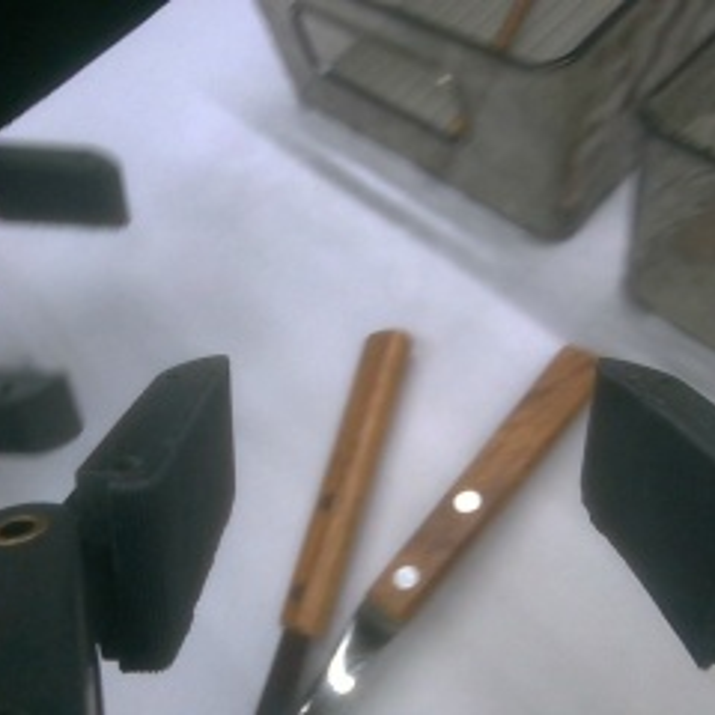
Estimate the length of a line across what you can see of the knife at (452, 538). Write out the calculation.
Real size ~ 1.3 cm
Edge pixels: (427, 519), (467, 550)
Size in pixels = sqrt((467 - 427)**2 + (550 - 519)**2) = 51 px
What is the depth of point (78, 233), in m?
0.30
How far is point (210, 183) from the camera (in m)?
0.29
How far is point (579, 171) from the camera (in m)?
0.20
